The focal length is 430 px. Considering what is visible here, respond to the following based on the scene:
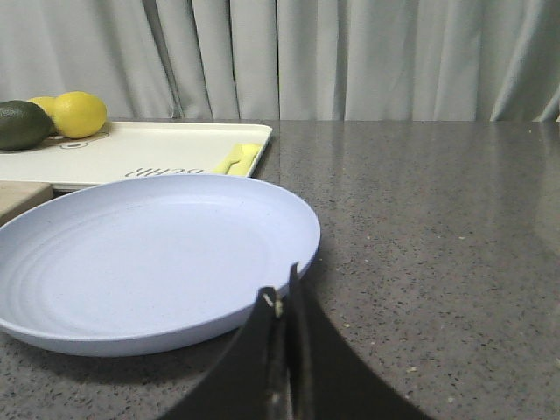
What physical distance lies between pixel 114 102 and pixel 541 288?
71.8 cm

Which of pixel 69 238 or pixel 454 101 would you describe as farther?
pixel 454 101

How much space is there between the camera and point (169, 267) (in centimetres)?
31.2

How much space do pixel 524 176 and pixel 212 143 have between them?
1.284 feet

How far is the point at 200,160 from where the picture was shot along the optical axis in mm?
551

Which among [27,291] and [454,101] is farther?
[454,101]

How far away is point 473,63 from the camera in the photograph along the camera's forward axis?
2.205ft

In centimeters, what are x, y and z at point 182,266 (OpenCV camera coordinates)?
(-6.9, 4.8, 31.3)

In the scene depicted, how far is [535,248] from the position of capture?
32.6 cm

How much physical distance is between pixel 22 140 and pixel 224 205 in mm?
352

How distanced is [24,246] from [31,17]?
22.78 inches

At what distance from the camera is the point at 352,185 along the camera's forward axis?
0.453 m

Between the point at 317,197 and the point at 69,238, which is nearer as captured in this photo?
the point at 69,238

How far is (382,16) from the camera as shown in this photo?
2.150 feet

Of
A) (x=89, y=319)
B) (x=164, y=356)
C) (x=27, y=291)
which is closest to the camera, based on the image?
(x=164, y=356)

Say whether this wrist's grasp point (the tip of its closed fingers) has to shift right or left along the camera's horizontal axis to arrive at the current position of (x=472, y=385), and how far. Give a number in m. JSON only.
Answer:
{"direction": "right", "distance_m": 0.091}

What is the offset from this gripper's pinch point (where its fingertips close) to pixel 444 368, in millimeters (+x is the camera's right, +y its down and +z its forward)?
(81, 53, 103)

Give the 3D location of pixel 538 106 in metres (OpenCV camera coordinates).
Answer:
(0.415, -0.148, 0.690)

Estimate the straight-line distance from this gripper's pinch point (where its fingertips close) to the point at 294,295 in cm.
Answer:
1.5

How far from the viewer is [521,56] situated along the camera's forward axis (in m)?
0.648

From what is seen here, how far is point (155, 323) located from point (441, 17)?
0.611 m

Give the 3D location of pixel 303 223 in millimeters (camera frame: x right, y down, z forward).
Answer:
(20, 18, 328)

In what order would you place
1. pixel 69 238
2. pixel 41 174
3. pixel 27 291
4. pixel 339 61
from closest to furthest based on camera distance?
pixel 27 291, pixel 69 238, pixel 41 174, pixel 339 61

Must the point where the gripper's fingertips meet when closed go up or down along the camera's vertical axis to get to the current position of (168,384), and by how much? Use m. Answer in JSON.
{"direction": "down", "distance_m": 0.060}

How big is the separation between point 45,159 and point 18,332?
40.6 cm

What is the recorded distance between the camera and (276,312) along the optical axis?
3.77 inches

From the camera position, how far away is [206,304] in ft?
0.886
